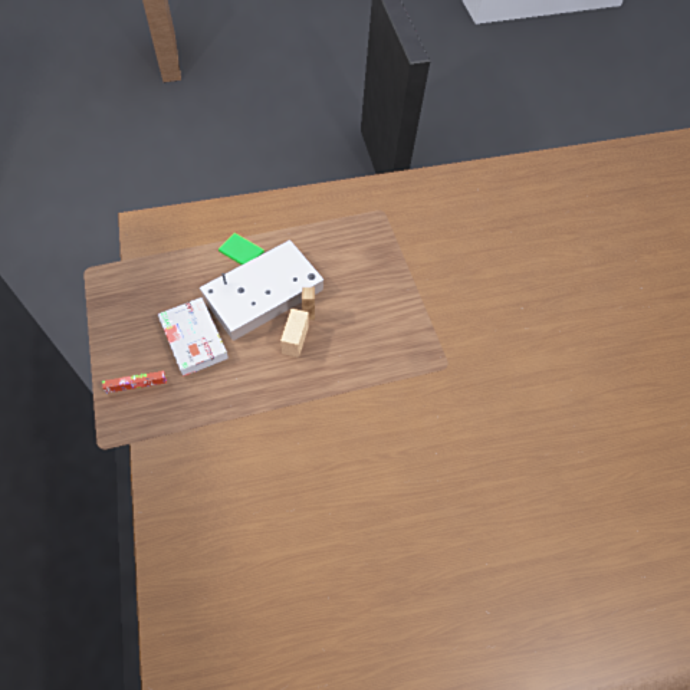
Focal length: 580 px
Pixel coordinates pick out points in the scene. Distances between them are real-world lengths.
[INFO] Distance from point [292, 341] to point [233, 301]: 128mm
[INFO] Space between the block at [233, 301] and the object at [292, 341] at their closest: 25mm
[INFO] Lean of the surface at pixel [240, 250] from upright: 89°
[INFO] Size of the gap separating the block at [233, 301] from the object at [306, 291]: 11mm
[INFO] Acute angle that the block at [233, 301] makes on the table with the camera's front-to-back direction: 49°
